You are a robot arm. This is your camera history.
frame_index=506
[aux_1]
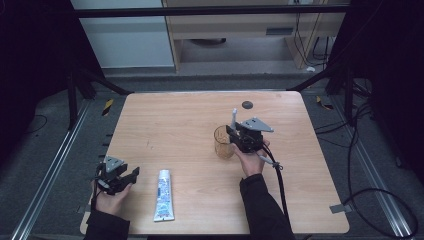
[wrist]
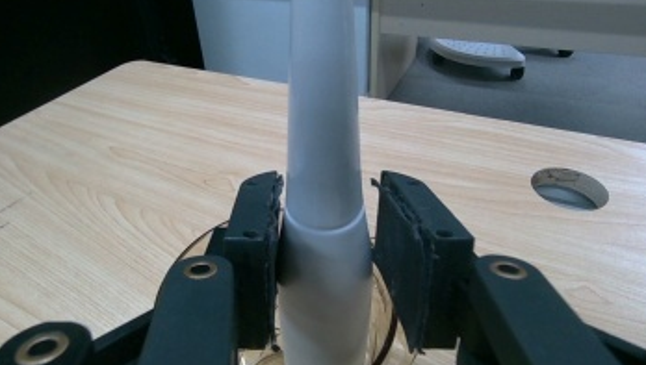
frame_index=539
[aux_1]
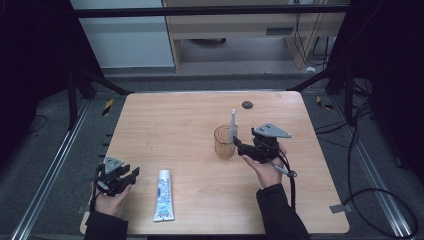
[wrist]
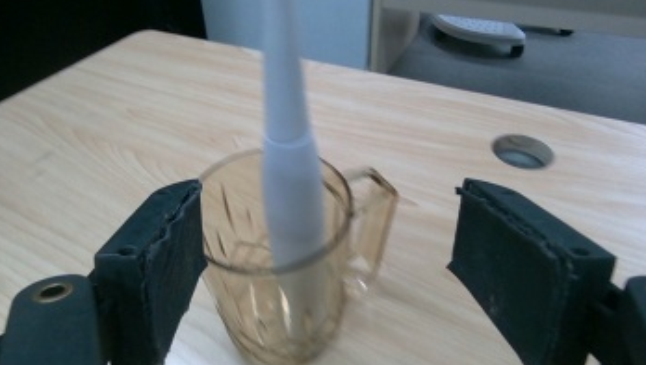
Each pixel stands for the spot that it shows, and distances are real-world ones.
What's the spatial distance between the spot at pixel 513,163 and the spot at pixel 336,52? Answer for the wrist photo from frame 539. 124.3cm
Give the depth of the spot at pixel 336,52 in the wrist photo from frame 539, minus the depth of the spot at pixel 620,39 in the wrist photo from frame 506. 41.8cm
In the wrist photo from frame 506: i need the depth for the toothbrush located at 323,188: 8.5cm
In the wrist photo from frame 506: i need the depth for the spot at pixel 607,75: 162.7cm
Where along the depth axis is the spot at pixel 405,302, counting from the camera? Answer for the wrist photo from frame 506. 8.5cm
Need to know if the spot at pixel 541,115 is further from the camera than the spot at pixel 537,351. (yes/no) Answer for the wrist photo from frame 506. yes
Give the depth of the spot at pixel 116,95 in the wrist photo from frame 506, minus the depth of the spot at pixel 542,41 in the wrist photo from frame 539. -127.2cm
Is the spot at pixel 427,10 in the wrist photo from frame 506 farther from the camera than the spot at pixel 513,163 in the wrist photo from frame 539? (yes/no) yes
